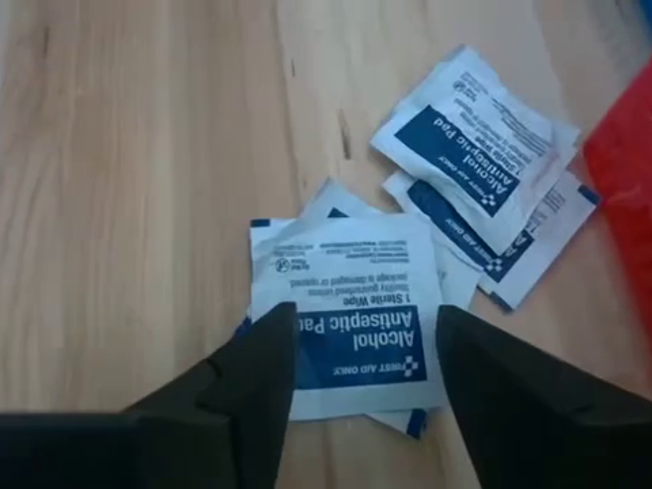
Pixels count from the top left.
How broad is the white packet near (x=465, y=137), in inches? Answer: I'd estimate 2 in.
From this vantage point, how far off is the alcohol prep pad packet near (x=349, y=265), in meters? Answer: It's 0.11 m away.
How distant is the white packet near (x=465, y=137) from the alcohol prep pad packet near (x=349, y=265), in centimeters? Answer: Looks like 5 cm.
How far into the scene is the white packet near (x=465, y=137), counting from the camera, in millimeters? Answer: Its depth is about 128 mm.
